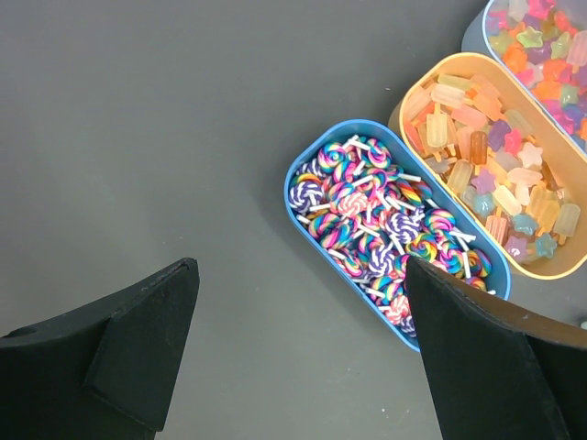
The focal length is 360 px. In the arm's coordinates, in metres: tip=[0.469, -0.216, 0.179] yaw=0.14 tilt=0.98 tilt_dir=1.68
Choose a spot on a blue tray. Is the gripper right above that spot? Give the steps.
Blue tray: pixel (498, 281)
Where the gripper would land: (292, 263)
Offset right in the picture ≈ 0.159 m
Offset up in the picture ≈ -0.014 m
Picture right, in the arm's axes = (cos(yaw), sin(yaw)) = (cos(0.14), sin(0.14)) = (0.990, 0.140)
Picture up, in the arm's axes = (-sin(yaw), cos(yaw)) = (-0.140, 0.990)
Move = offset right × picture right + offset up × picture up = 0.159 × (0.990, 0.140) + (-0.014) × (-0.140, 0.990) = (0.159, 0.008) m
Target = tip + move = (0.469, -0.216) + (0.159, 0.008) = (0.628, -0.208) m
Distance to move = √(0.159² + 0.008²) = 0.159 m
Lined up (within 0.02 m)? 0.159 ≥ 0.02, so no
